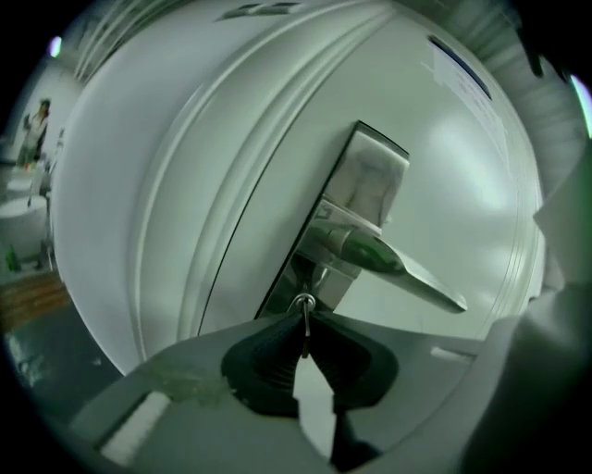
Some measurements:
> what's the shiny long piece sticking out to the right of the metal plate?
It's a metal lever door handle.
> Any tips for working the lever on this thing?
Press it down gently near its free end, and keep the gripper clear of the metal piece at the lock.
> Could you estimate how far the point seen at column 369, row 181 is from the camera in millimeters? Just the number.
118
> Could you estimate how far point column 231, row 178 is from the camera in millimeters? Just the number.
115
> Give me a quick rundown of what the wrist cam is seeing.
The fisheye view is mostly filled by a pale door with a metal lever and lock plate, tilted in the frame. The gripper's dark fingers come in from the bottom, near a key-like metal piece at the lock. On the far left there's a bit of a room, with someone standing in the background.
